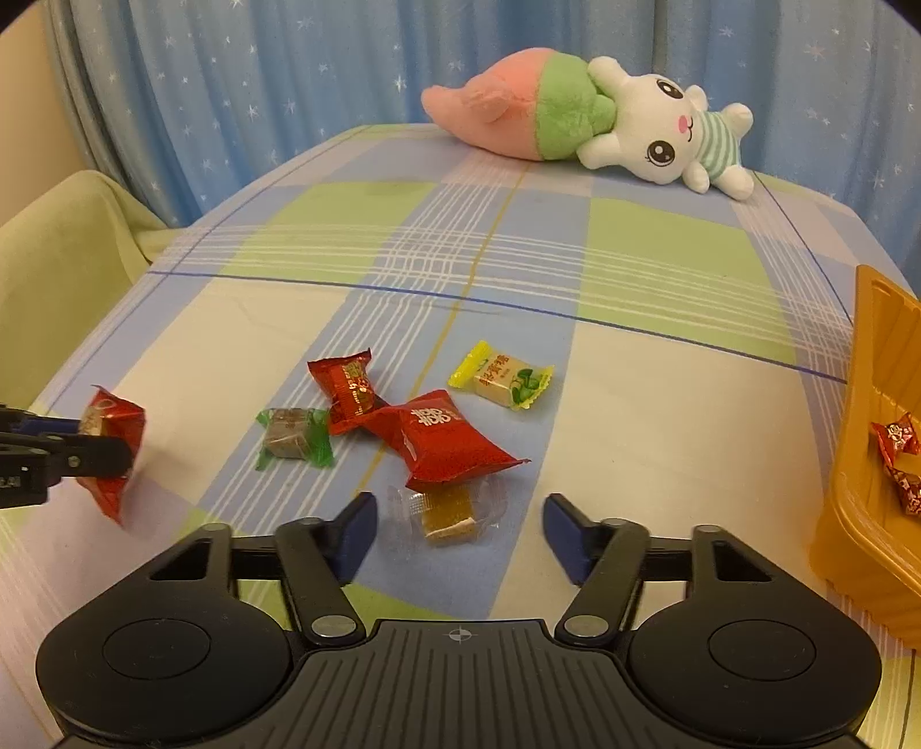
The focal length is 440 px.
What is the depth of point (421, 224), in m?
0.332
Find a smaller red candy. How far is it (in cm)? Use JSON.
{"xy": [346, 389], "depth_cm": 20.1}
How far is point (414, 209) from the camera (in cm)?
35.2
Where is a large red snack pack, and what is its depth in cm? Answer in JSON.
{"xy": [446, 441], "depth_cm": 16.4}
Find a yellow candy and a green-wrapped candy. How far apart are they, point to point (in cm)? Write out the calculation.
Yellow candy: at (501, 384), depth ≈ 20.1 cm
Green-wrapped candy: at (294, 441), depth ≈ 18.9 cm
Offset in the image plane ≈ 9.9 cm
Depth offset = 20.1 - 18.9 = 1.2 cm
Distance = sqrt(offset in the image plane^2 + depth offset^2) = sqrt(9.9^2 + 1.2^2) = 10.0 cm
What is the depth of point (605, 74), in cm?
32.2
